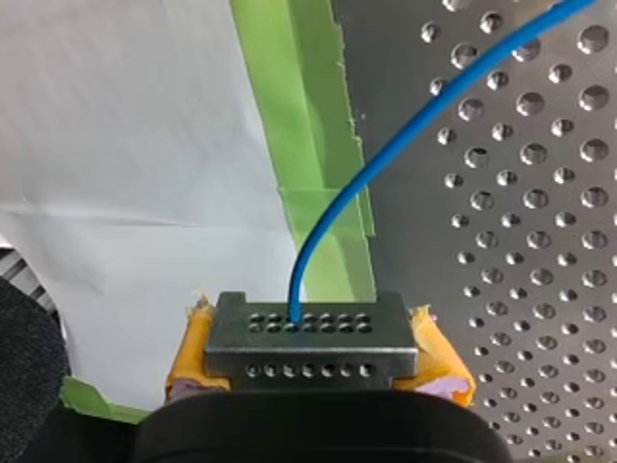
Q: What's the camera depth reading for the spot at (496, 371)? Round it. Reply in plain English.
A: Measured from the camera, the spot at (496, 371) is 12 inches away.
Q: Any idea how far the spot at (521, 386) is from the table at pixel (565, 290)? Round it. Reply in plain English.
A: A string stretched from the spot at (521, 386) to the table at pixel (565, 290) would measure 3 inches.
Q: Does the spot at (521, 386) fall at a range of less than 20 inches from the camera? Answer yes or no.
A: yes
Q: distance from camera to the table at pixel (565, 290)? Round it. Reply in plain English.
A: The table at pixel (565, 290) has a depth from the camera of 10 inches.
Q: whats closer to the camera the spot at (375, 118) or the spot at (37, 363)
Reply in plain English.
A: Looking at the spot at (375, 118) and the spot at (37, 363), the camera sits closer to the spot at (375, 118).
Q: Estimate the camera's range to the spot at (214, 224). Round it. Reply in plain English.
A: In this image, the depth of the spot at (214, 224) is roughly 12 inches.
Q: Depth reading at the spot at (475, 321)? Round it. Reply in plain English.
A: Along the camera's viewing axis, the spot at (475, 321) is 11 inches out.
